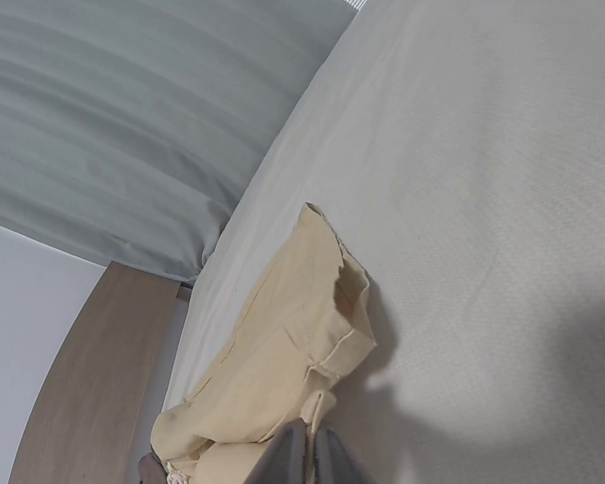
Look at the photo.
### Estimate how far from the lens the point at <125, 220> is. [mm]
1187 mm

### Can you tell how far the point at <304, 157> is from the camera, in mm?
453 mm

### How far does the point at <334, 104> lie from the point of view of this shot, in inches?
17.4 in

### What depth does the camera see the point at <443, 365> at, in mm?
95 mm

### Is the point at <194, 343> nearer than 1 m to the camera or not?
Yes

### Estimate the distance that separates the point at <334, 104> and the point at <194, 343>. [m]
0.643 m

